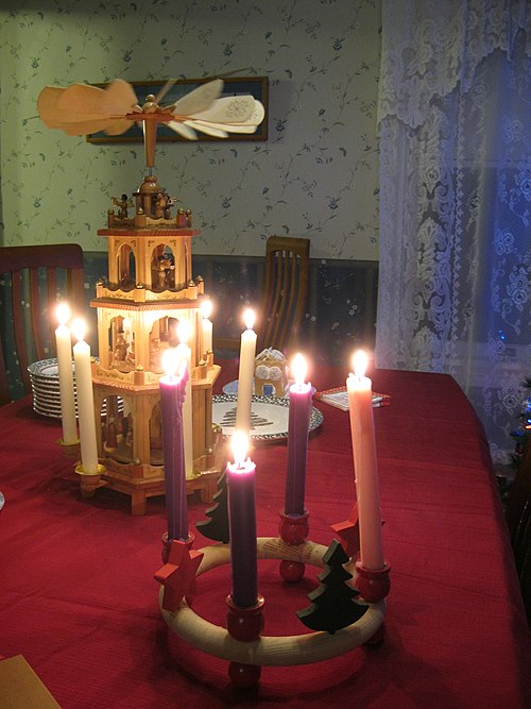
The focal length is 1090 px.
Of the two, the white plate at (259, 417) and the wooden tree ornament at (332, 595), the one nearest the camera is the wooden tree ornament.
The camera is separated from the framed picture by 3.57 metres.
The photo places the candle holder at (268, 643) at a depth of 0.98 metres.
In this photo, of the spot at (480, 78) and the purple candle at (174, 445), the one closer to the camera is the purple candle at (174, 445).
